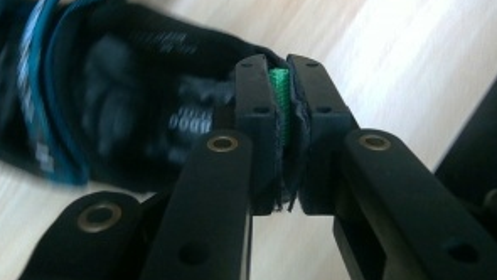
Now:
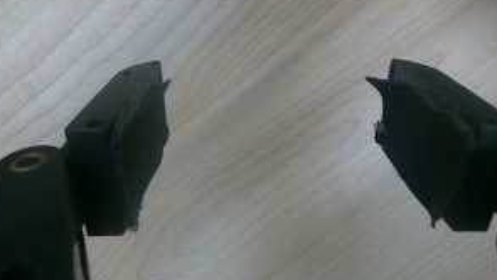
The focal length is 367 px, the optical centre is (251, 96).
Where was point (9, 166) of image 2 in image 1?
on the gripper
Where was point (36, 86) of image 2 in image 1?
out of view
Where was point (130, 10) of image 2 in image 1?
out of view
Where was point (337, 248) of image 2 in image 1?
out of view
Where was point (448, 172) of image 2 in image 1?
on the gripper
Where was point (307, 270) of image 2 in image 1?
out of view
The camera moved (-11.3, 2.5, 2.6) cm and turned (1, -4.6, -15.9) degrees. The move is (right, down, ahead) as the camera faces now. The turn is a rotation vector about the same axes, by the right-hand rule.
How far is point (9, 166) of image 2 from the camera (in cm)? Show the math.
Same point in image 1: it moves with the camera, so can't triangulate
Depth ≈ 7.1 cm
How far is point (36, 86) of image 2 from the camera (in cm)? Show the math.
Same point in image 1: out of view, so can't triangulate
Depth ≈ 17.5 cm
